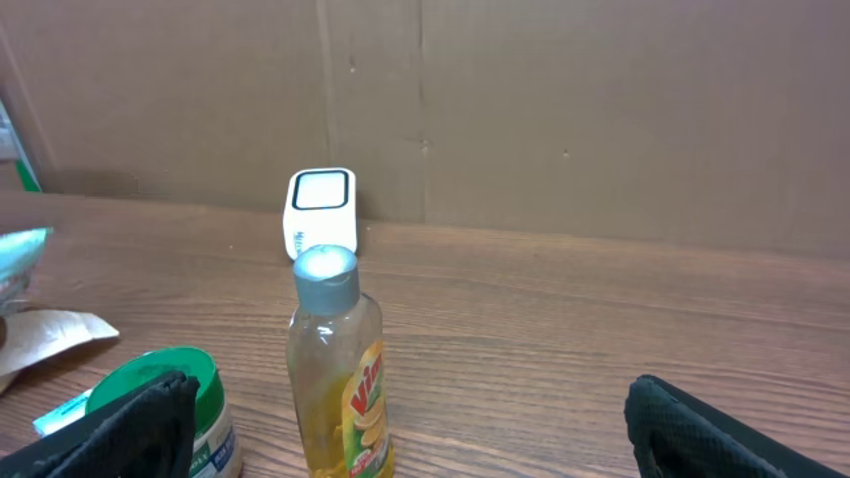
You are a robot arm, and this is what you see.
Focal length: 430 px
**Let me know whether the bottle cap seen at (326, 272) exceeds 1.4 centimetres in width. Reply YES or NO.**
YES.

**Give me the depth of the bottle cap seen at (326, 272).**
It's about 20.2 centimetres away.

